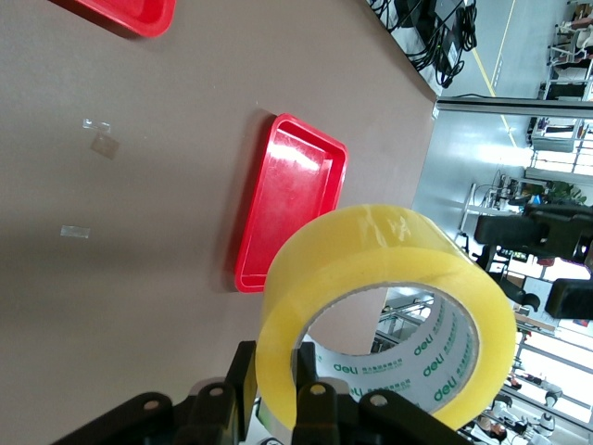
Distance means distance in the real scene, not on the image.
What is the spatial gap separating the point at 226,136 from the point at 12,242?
327 millimetres

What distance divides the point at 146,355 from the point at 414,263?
22.47 inches

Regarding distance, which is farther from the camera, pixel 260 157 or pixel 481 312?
pixel 260 157

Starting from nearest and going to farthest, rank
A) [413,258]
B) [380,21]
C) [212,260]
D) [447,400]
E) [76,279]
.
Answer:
[413,258] → [447,400] → [76,279] → [212,260] → [380,21]

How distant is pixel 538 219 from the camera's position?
324mm

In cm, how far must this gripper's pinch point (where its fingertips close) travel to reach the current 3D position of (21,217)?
38.9

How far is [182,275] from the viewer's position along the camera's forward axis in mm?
598

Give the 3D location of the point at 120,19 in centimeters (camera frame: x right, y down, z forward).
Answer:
(-20.4, -23.7, 40.7)

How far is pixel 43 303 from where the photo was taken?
43.9cm

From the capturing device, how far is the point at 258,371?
0.483ft

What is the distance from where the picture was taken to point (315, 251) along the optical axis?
0.472 feet

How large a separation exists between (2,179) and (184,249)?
0.26m

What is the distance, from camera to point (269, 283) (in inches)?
6.48

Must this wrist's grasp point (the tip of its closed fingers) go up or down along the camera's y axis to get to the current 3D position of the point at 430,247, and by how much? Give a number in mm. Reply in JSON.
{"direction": "up", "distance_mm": 55}

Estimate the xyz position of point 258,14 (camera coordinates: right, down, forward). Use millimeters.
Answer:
(-66, -348, 585)

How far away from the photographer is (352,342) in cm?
127.1

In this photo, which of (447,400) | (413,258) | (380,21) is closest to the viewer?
(413,258)

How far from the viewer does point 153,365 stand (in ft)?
1.96

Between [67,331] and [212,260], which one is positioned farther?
[212,260]

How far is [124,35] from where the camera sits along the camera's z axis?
435 mm

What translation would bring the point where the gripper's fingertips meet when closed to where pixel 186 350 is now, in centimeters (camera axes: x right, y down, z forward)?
(-19.3, 16.2, 48.1)

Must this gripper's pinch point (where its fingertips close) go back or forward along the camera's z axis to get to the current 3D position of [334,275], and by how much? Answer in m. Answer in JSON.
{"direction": "back", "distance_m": 0.032}

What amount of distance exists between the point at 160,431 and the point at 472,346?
0.408 feet

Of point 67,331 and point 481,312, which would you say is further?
point 67,331

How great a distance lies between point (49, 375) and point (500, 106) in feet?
4.47

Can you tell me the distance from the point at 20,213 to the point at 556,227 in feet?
1.78

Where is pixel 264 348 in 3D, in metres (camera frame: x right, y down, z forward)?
(-0.014, 0.049, 0.143)
